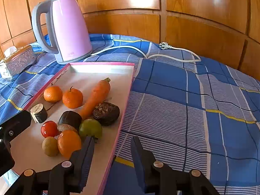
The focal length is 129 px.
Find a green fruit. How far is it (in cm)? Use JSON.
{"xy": [91, 129], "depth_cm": 16.7}
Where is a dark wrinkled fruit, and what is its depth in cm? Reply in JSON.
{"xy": [106, 113], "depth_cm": 19.0}
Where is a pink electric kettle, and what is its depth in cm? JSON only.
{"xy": [64, 30], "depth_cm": 33.1}
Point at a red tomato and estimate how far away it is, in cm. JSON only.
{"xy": [49, 129], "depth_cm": 17.9}
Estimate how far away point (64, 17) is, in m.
0.309
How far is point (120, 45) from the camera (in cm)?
49.2
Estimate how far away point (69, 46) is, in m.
0.367
